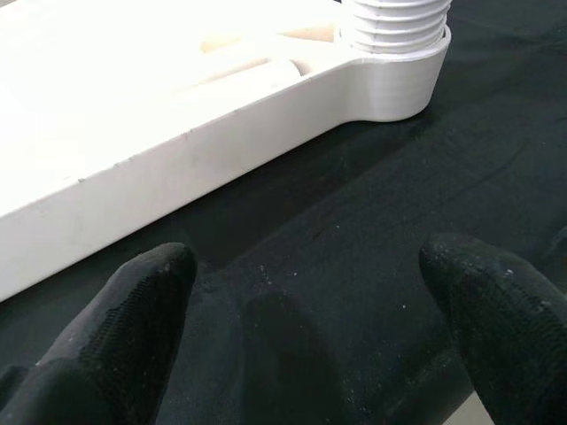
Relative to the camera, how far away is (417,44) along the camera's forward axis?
0.169m

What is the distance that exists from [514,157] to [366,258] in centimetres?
9.9

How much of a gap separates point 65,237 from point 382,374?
0.127 meters

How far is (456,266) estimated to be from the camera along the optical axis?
81 mm

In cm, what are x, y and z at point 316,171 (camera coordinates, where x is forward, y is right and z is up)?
(17.7, 1.4, 2.0)

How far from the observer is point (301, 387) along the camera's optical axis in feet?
0.381

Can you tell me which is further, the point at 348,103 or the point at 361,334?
the point at 348,103

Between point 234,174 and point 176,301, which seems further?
point 234,174

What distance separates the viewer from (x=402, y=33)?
0.534ft

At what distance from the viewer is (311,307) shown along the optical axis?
0.434 ft

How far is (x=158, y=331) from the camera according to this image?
2.88 inches

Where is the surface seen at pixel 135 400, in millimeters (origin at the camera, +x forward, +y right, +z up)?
(63, -27, -34)

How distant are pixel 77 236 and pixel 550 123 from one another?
23.8 cm

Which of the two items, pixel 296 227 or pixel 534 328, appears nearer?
pixel 534 328

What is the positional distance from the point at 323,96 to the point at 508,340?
139 millimetres

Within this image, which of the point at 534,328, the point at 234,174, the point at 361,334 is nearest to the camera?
the point at 534,328

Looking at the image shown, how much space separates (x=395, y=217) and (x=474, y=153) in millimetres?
62

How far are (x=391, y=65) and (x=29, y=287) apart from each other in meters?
0.189

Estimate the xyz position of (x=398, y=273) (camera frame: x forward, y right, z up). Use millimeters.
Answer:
(142, 43, -25)

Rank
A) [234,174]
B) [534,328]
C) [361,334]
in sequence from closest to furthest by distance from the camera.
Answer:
[534,328] → [361,334] → [234,174]

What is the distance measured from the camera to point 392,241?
15.0 centimetres

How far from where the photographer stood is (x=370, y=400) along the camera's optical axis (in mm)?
112

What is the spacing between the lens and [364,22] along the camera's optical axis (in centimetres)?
16.3
